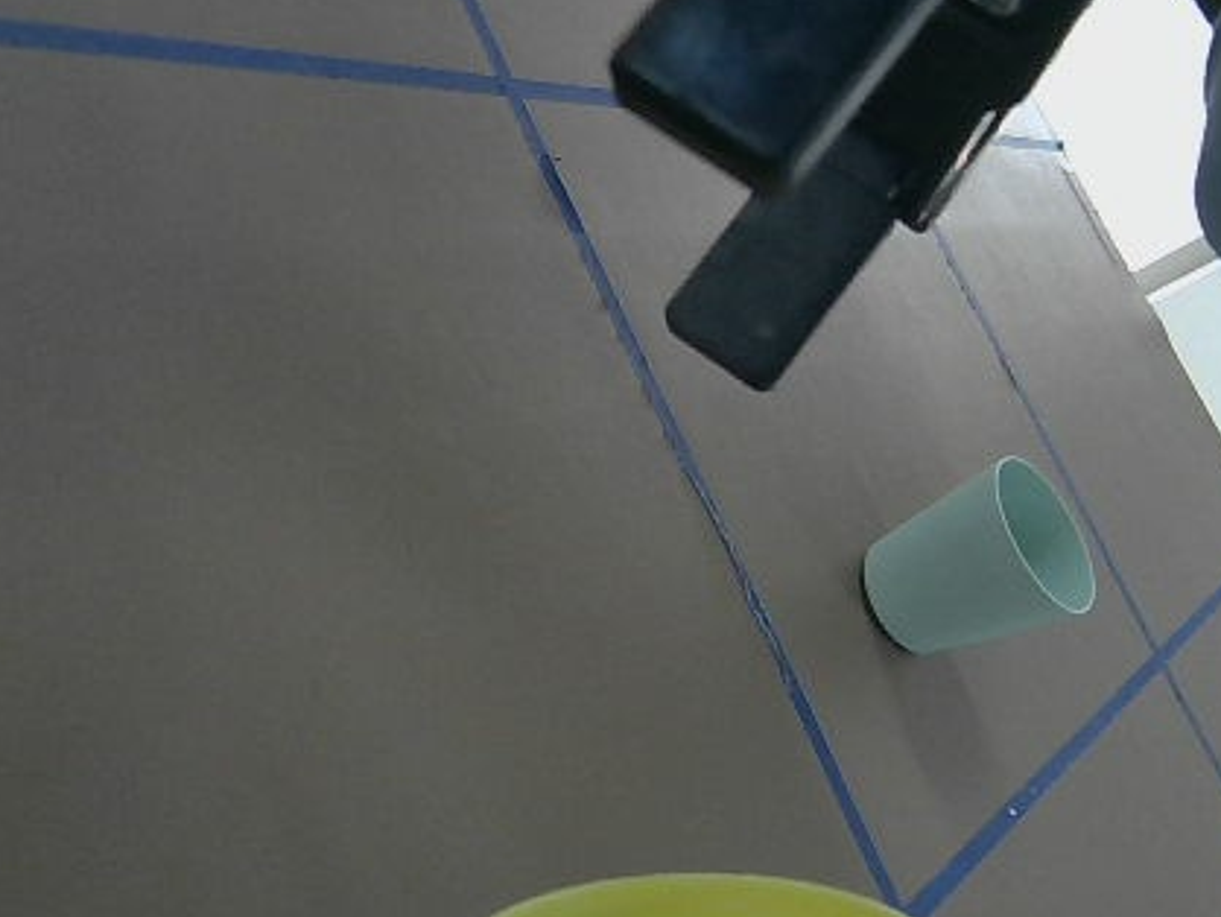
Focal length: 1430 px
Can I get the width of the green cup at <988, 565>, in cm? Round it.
The green cup at <988, 565>: about 6 centimetres.
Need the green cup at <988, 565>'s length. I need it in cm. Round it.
It's about 10 centimetres long.
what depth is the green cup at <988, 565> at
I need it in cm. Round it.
Roughly 59 centimetres.
